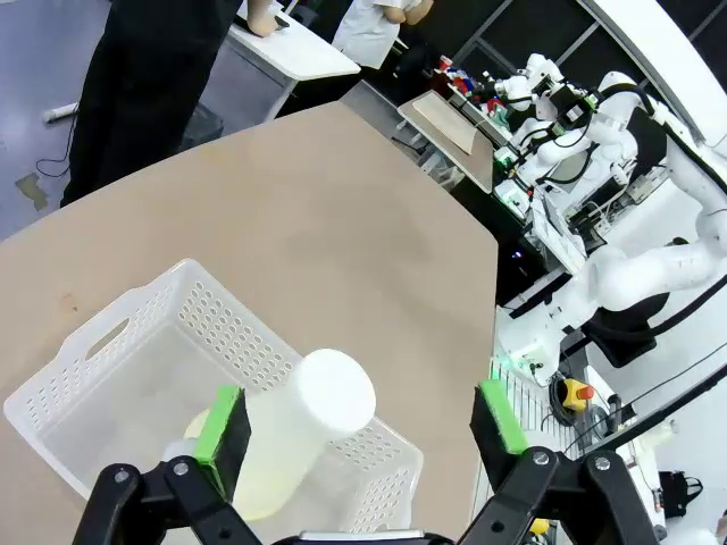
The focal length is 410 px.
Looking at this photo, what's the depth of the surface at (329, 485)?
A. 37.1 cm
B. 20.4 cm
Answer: A. 37.1 cm
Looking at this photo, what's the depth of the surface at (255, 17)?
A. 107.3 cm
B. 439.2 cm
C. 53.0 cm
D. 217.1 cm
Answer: A. 107.3 cm
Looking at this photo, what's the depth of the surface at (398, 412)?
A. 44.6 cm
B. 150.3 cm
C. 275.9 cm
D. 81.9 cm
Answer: A. 44.6 cm
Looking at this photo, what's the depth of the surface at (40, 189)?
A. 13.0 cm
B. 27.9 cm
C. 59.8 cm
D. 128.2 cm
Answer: D. 128.2 cm
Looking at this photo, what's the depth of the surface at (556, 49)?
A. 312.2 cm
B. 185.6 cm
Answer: A. 312.2 cm
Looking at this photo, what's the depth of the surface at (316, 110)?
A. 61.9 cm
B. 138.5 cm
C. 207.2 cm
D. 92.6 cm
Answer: D. 92.6 cm
